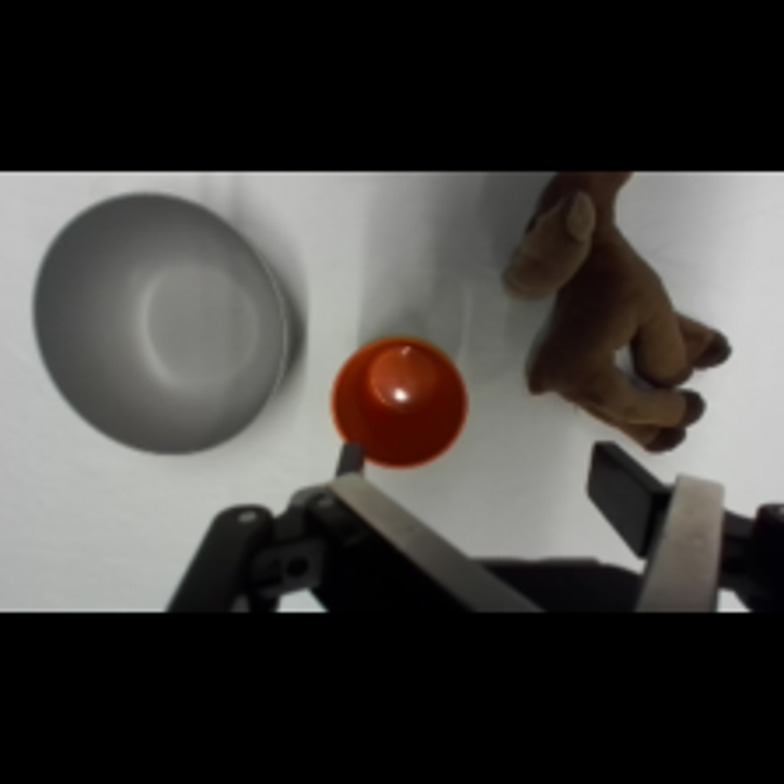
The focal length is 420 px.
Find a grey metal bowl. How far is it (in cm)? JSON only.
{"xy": [155, 320], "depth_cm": 34.3}
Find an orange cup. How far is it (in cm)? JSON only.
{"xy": [397, 397], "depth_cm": 33.6}
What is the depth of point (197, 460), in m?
0.37
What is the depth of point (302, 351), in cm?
34.6
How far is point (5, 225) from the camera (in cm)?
33.7
